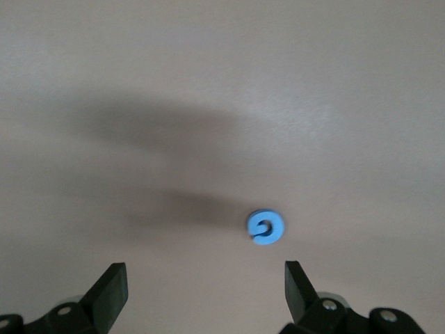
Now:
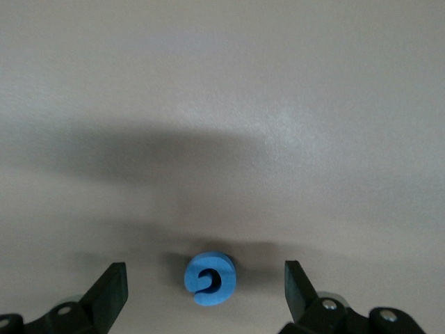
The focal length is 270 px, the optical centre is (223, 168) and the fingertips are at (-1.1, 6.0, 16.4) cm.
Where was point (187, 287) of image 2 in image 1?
[249, 231]
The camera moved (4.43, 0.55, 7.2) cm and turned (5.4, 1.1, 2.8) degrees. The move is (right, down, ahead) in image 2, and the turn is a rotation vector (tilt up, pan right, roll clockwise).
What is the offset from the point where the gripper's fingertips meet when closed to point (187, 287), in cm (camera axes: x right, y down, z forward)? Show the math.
Match in image 1: (249, 231)
Lens distortion: small
Without the rotation = (249, 231) rotated by (-5.4, -1.1, -2.8) degrees = (248, 257)
Shift in x = 248 - 187 = 61 px
Pixels from centre = 248 - 223 = 25 px
Depth = (focal length * move right - pixels from centre * move ahead) / shift = (270 * 4.43 - 25 * 7.2) / 61 = (1196.1 - 180) / 61 = 1016.1 / 61 = 16.7 cm
Right of the camera = (x - centre x) * depth / focal length = (187 - 223) * 16.7 / 270 = -2.2 cm
Down from the camera = (y - centre y) * depth / focal length = (287 - 168) * 16.7 / 270 = 7.4 cm
Offset = (right, down, depth) - fingertips = (-2.2, 7.4, 16.7) - (-1.1, 6.0, 16.4) = (-1.1, 1.4, 0.3) cm
Between the fingers? maybe
